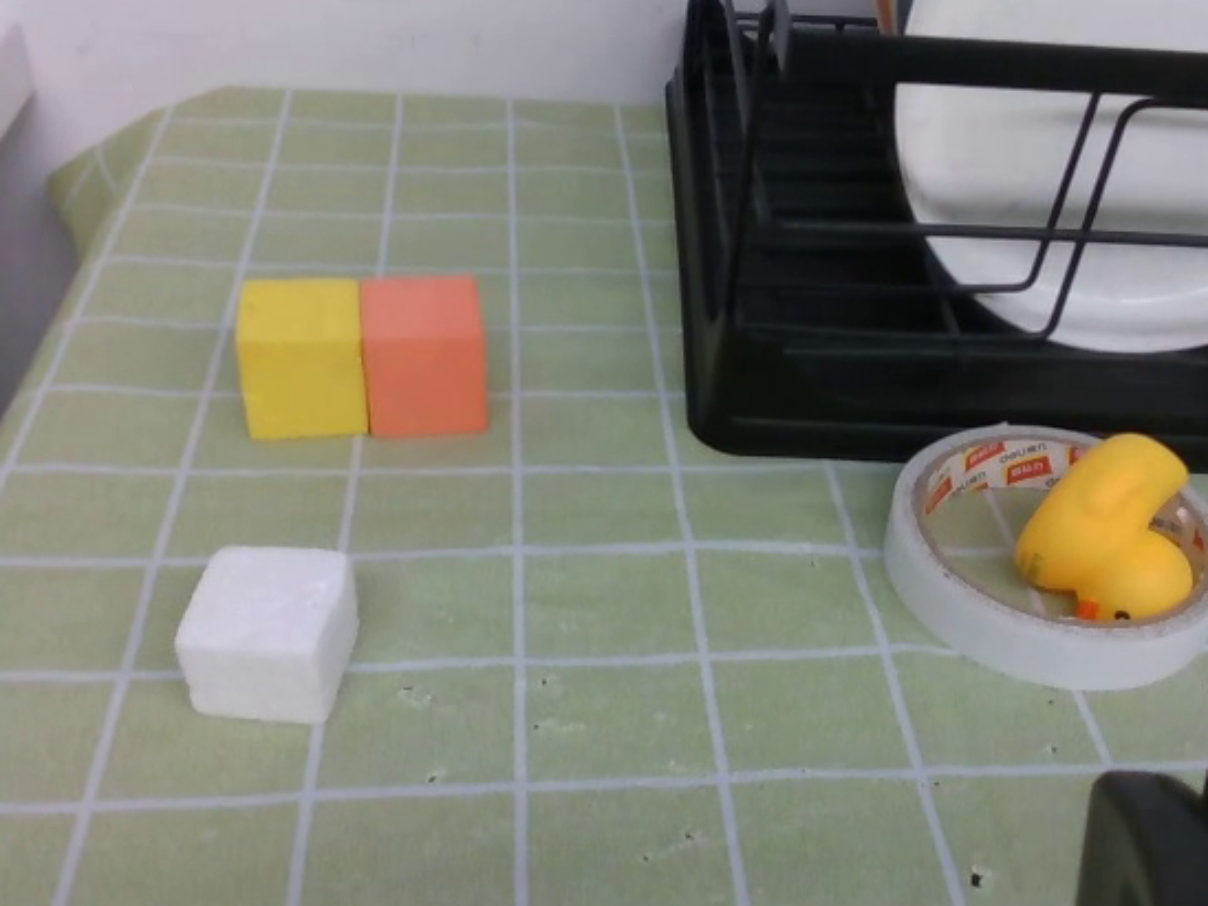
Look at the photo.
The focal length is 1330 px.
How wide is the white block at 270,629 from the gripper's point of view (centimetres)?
roughly 4.4cm
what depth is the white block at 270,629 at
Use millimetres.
329mm or so.
